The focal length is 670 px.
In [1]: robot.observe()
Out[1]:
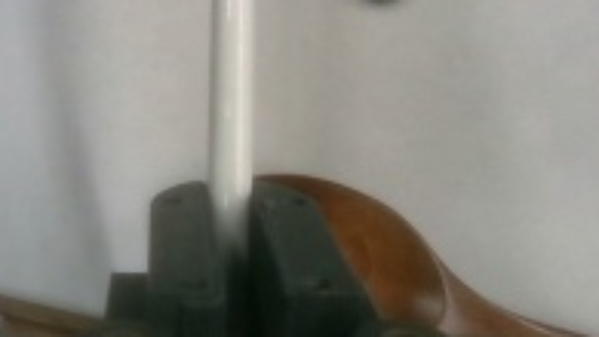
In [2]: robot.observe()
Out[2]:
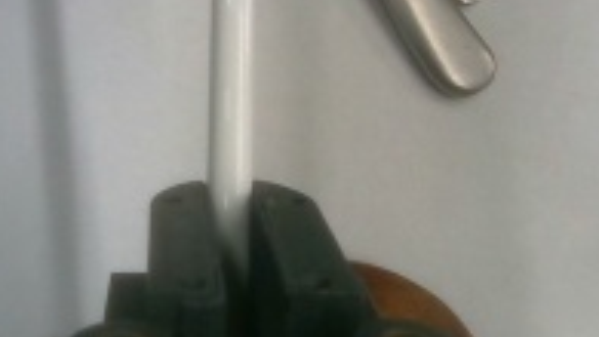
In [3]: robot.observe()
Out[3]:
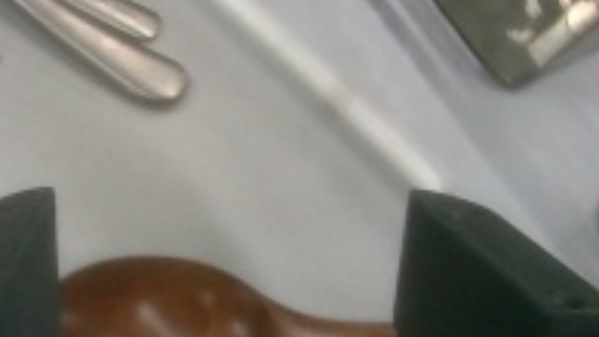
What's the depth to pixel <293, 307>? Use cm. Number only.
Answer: 20.6
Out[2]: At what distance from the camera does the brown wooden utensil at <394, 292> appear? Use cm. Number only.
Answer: 16.5
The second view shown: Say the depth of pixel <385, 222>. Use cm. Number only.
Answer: 18.3
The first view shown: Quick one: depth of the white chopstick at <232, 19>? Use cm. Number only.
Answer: 8.5
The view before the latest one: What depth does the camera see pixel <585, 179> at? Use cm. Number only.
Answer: 20.9
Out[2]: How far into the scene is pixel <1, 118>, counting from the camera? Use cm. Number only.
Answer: 14.8
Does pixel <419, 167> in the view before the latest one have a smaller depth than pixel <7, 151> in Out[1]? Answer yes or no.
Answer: No
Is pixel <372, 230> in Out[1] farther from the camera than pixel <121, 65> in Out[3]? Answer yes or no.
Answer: No
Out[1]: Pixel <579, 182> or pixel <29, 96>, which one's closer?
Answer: pixel <29, 96>
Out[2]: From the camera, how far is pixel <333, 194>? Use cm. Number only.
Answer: 17.8
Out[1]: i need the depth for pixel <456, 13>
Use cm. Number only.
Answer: 19.6
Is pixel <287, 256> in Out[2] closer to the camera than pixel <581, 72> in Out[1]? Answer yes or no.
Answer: Yes
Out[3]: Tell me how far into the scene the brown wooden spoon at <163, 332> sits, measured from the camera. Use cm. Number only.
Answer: 17.2
